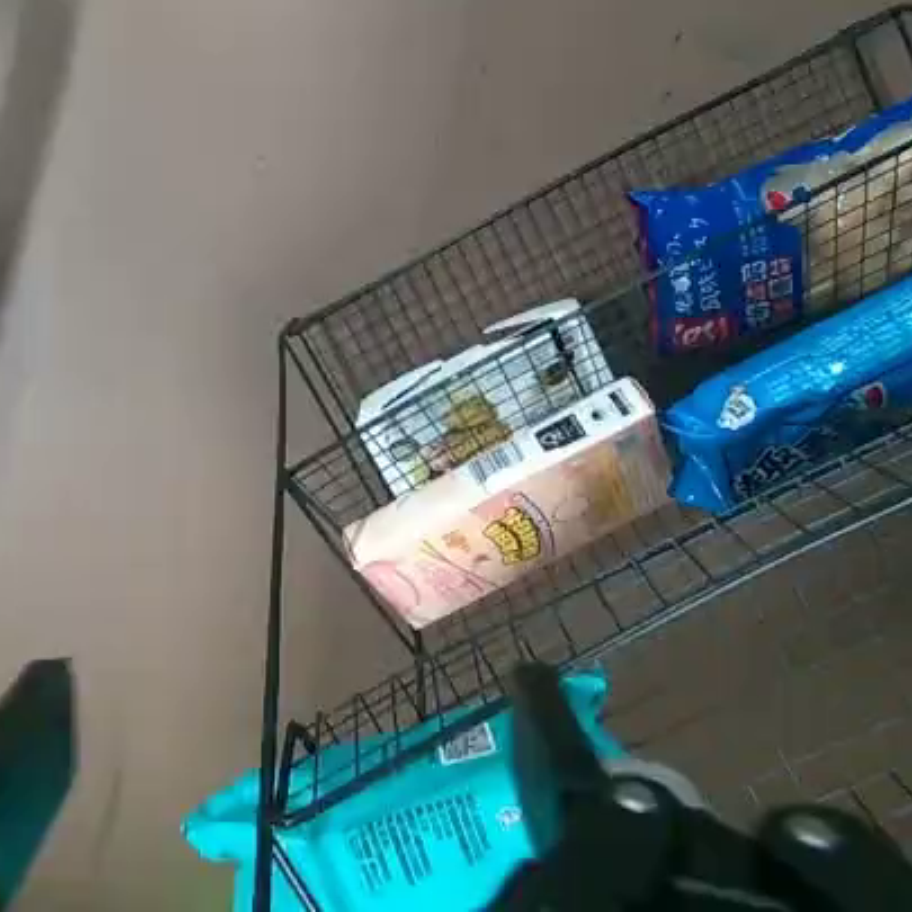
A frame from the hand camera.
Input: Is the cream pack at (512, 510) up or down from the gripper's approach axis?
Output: down
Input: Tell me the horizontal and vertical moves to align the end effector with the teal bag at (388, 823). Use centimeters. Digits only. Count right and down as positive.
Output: [1.9, 7.0]
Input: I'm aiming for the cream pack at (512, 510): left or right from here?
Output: right
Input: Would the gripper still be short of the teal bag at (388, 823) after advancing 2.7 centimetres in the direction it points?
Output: yes
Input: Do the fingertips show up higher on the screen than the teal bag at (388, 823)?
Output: yes
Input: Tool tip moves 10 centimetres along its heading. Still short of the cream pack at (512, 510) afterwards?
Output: yes
